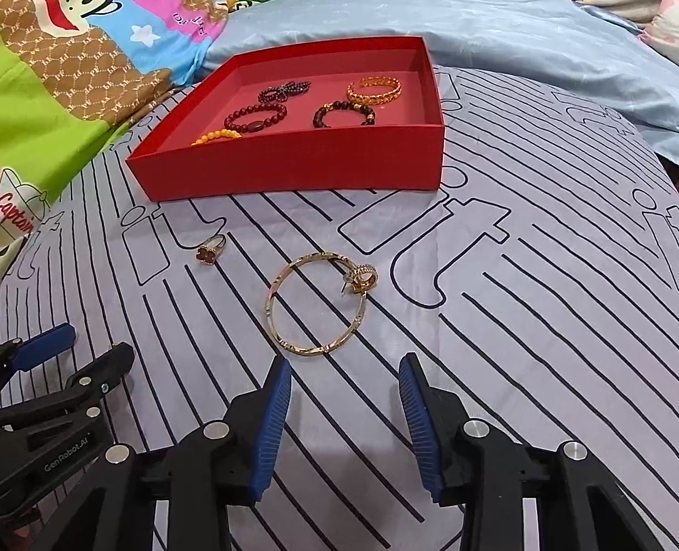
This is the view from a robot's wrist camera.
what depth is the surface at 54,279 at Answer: Close to 23.3 cm.
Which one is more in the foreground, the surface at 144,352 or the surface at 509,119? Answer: Should be the surface at 144,352.
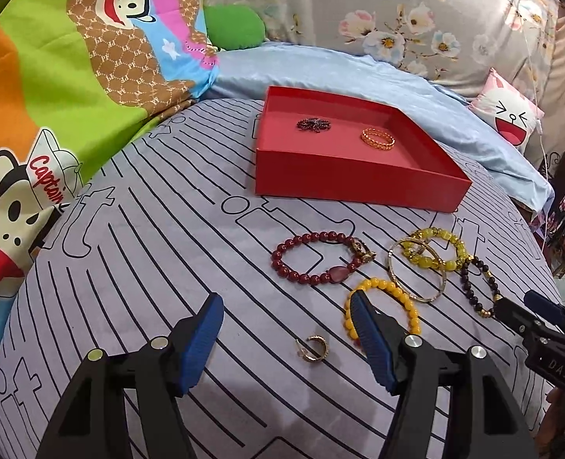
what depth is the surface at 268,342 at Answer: Close to 13.7 cm.
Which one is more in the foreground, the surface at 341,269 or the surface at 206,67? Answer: Should be the surface at 341,269.
